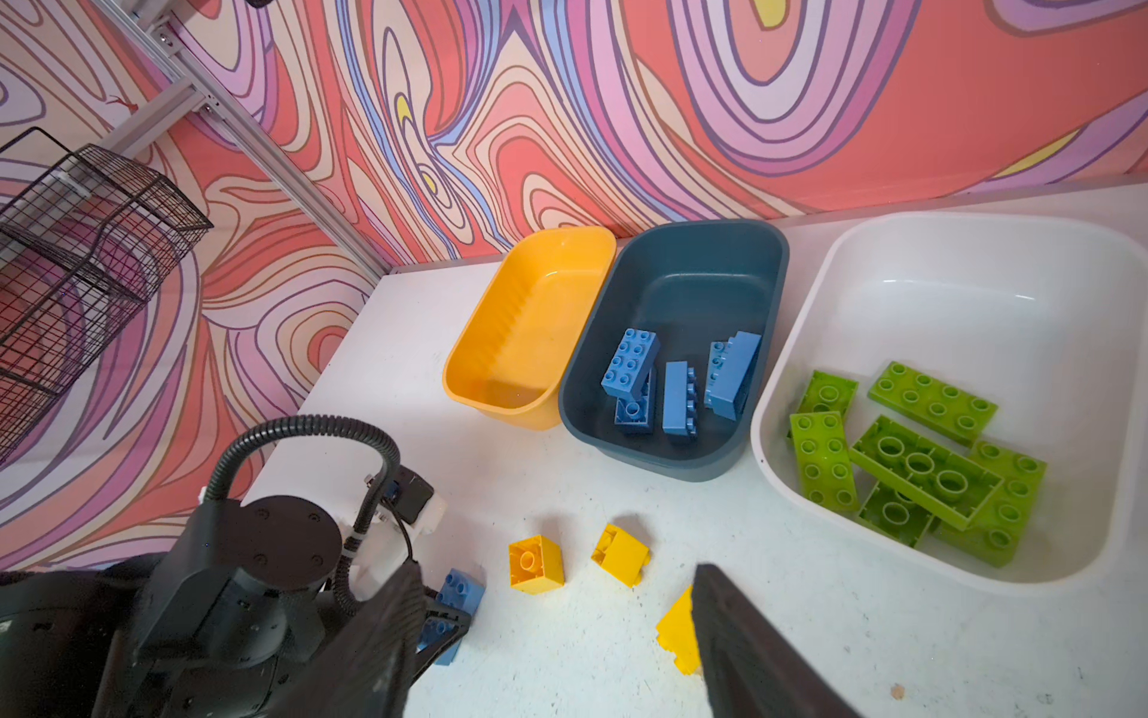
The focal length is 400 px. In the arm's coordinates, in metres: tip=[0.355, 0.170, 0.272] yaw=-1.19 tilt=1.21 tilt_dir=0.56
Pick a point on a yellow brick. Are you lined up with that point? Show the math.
Yellow brick: at (675, 626)
Going straight down, the gripper lands at: (709, 674)
Gap right in the image ≈ -0.011 m
Gap up in the image ≈ 0.023 m
Image right, in the arm's axes = (cos(yaw), sin(yaw)) = (cos(-1.19), sin(-1.19)) = (0.372, -0.928)
Image up, in the arm's axes = (-sin(yaw), cos(yaw)) = (0.928, 0.372)
Move = gap right · image right + gap up · image up = -0.011 · (0.372, -0.928) + 0.023 · (0.928, 0.372) = (0.017, 0.019) m
Goal = tip + move = (0.355, 0.170) + (0.017, 0.019) = (0.372, 0.189) m
Distance to move = √(0.017² + 0.019²) = 0.025 m
Lined up (within 0.02 m)? 0.025 ≥ 0.02, so no
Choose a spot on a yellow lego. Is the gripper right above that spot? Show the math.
Yellow lego: at (536, 554)
Going straight down, the gripper lands at: (709, 674)
Gap right in the image ≈ -0.116 m
Gap up in the image ≈ 0.078 m
Image right, in the arm's axes = (cos(yaw), sin(yaw)) = (cos(-1.19), sin(-1.19)) = (0.372, -0.928)
Image up, in the arm's axes = (-sin(yaw), cos(yaw)) = (0.928, 0.372)
Move = gap right · image right + gap up · image up = -0.116 · (0.372, -0.928) + 0.078 · (0.928, 0.372) = (0.029, 0.137) m
Goal = tip + move = (0.355, 0.170) + (0.029, 0.137) = (0.384, 0.307) m
Distance to move = √(0.029² + 0.137²) = 0.140 m
Lined up (within 0.02 m)? 0.140 ≥ 0.02, so no
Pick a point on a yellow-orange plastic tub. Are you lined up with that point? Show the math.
Yellow-orange plastic tub: at (512, 350)
Going straight down, the gripper lands at: (709, 674)
Gap right in the image ≈ -0.169 m
Gap up in the image ≈ 0.329 m
Image right, in the arm's axes = (cos(yaw), sin(yaw)) = (cos(-1.19), sin(-1.19)) = (0.372, -0.928)
Image up, in the arm's axes = (-sin(yaw), cos(yaw)) = (0.928, 0.372)
Move = gap right · image right + gap up · image up = -0.169 · (0.372, -0.928) + 0.329 · (0.928, 0.372) = (0.242, 0.279) m
Goal = tip + move = (0.355, 0.170) + (0.242, 0.279) = (0.597, 0.449) m
Distance to move = √(0.242² + 0.279²) = 0.369 m
Lined up (within 0.02 m)? 0.369 ≥ 0.02, so no
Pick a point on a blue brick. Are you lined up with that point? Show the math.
Blue brick: at (640, 345)
Going straight down, the gripper lands at: (709, 674)
Gap right in the image ≈ 0.002 m
Gap up in the image ≈ 0.234 m
Image right, in the arm's axes = (cos(yaw), sin(yaw)) = (cos(-1.19), sin(-1.19)) = (0.372, -0.928)
Image up, in the arm's axes = (-sin(yaw), cos(yaw)) = (0.928, 0.372)
Move = gap right · image right + gap up · image up = 0.002 · (0.372, -0.928) + 0.234 · (0.928, 0.372) = (0.218, 0.085) m
Goal = tip + move = (0.355, 0.170) + (0.218, 0.085) = (0.573, 0.255) m
Distance to move = √(0.218² + 0.085²) = 0.234 m
Lined up (within 0.02 m)? 0.234 ≥ 0.02, so no
